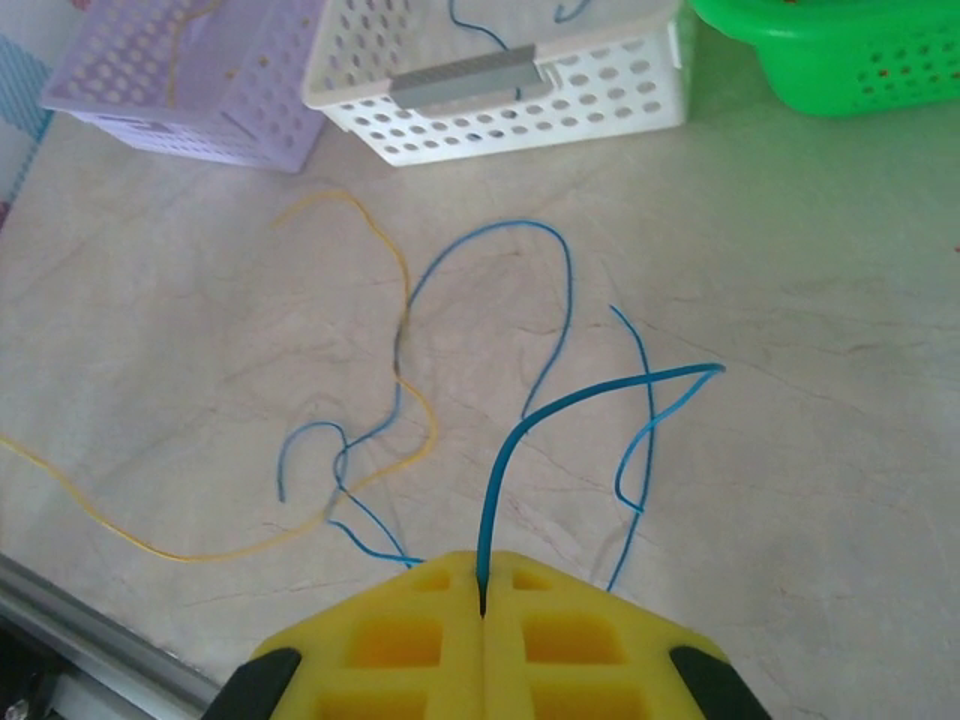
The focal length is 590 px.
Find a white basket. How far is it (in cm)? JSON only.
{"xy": [408, 81], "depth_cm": 29.6}
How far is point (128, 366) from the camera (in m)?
0.465
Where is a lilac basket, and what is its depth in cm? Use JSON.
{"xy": [195, 78], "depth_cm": 54.8}
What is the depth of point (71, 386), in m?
0.492
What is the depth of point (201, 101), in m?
0.530
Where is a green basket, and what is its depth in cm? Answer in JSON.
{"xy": [834, 56], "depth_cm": 22.2}
